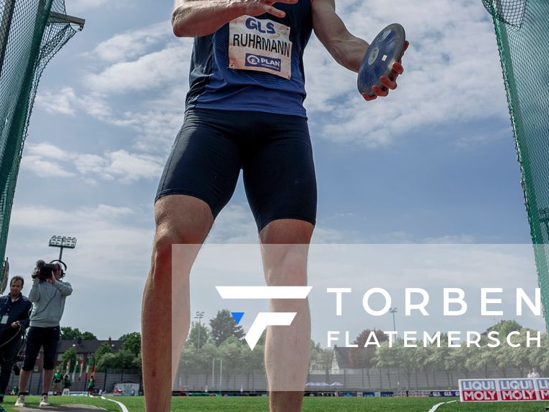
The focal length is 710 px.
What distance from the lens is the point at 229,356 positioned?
148 ft

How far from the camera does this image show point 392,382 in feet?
152

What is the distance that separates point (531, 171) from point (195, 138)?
23.1ft

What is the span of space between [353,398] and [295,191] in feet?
49.6

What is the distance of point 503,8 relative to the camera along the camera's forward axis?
8926 millimetres

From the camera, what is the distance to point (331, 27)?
2.44 meters

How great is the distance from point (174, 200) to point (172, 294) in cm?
26

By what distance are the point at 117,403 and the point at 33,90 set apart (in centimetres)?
568

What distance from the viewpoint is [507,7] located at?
8.86 metres

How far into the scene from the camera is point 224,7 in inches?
77.5

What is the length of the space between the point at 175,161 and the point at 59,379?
94.0ft

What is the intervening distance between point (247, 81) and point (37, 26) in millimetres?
4859

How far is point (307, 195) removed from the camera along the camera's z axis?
2.14m

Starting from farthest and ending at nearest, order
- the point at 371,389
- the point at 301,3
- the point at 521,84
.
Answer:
1. the point at 371,389
2. the point at 521,84
3. the point at 301,3

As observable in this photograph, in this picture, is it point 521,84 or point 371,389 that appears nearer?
point 521,84

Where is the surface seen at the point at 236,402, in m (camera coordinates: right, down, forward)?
(-0.75, 3.48, 13.25)

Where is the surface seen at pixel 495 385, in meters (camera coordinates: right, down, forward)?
(5.86, 4.80, 21.22)

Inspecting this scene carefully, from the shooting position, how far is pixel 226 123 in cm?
217

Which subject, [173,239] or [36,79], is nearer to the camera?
[173,239]

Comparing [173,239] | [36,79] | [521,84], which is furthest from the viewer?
[521,84]

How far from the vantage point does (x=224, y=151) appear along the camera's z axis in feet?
7.05

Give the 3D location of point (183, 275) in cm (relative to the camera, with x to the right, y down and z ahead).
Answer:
(-27, 20, 208)
